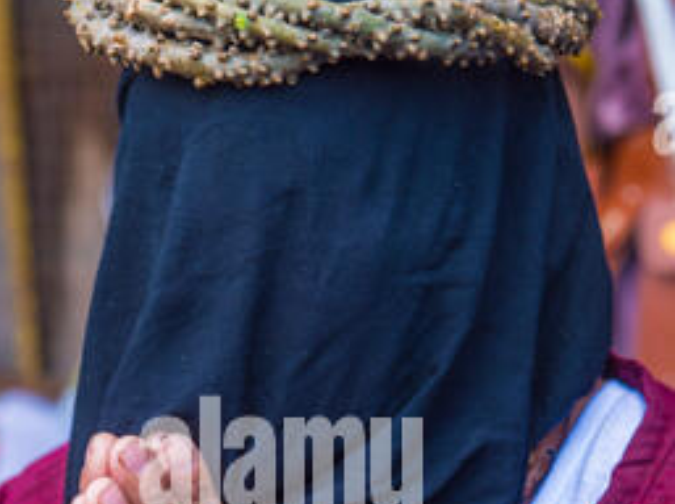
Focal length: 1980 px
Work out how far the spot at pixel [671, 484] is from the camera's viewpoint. Approx. 93.5 cm
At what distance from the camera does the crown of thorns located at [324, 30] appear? Approx. 86.3 cm
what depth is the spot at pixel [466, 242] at Approx. 90.2 cm
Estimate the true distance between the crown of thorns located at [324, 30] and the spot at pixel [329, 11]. Approx. 0.8 cm
